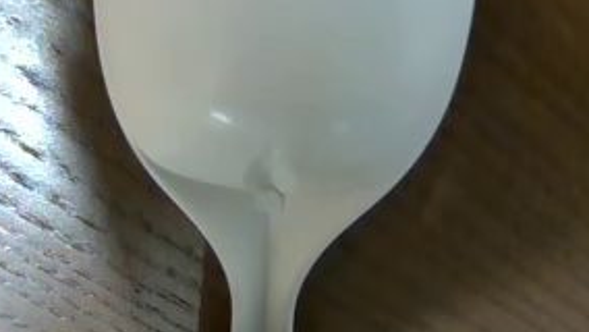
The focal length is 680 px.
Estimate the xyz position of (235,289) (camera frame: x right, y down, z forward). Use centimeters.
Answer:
(-0.8, 1.6, 8.7)

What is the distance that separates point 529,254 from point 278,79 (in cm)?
4.2

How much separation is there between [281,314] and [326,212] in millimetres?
17

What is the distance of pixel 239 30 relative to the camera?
0.069m

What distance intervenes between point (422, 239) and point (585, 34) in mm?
31

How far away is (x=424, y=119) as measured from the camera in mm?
77

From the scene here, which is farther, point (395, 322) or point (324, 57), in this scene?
point (395, 322)

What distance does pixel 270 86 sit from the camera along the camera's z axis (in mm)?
72

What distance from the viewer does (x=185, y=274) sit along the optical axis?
8.8 centimetres

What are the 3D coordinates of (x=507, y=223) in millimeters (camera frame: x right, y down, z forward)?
(26, 7, 86)

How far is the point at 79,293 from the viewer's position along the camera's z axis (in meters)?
0.089

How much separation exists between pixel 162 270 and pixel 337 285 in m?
0.023

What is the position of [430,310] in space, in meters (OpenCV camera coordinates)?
(0.018, 0.020, 0.094)

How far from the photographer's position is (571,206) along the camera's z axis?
8.6 centimetres

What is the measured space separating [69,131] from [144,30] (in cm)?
1.7

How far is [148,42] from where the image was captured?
0.069 meters

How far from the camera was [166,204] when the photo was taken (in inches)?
3.22

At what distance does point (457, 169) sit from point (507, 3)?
0.020 m

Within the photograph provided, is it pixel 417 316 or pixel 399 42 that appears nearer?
pixel 399 42

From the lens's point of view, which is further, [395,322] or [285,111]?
[395,322]

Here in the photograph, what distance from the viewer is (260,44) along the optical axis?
0.070 metres
